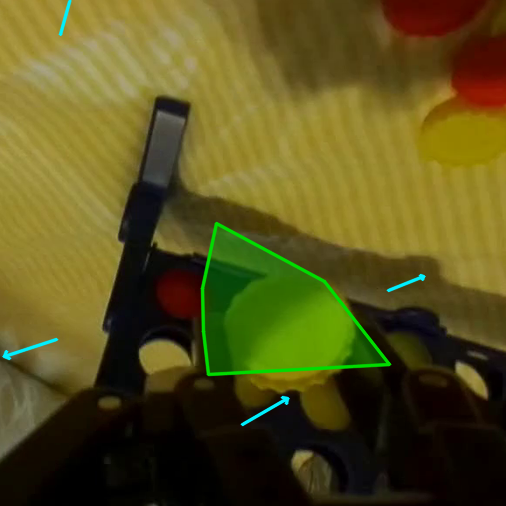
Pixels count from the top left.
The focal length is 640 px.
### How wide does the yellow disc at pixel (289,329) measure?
3.0 cm

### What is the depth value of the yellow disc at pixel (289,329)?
14.7 cm

